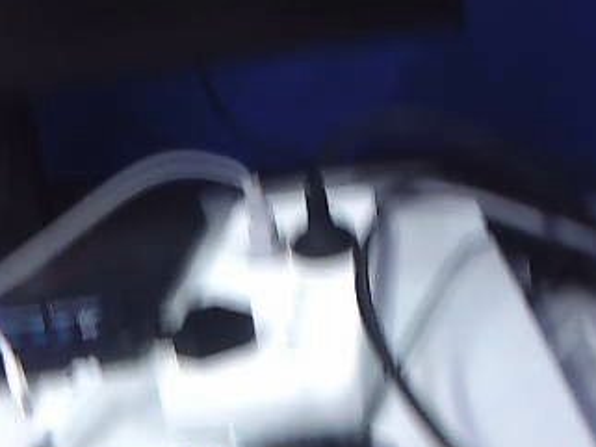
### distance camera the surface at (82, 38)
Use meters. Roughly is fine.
Maybe 0.44 m.

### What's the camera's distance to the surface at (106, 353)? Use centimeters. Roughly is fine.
Roughly 46 cm from the viewpoint.

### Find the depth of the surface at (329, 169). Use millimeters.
649 mm or so.

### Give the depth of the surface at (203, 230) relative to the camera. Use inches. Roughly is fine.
23 in or so.

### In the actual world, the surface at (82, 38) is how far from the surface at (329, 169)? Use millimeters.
I get 257 mm.

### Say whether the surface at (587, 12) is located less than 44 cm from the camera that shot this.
no

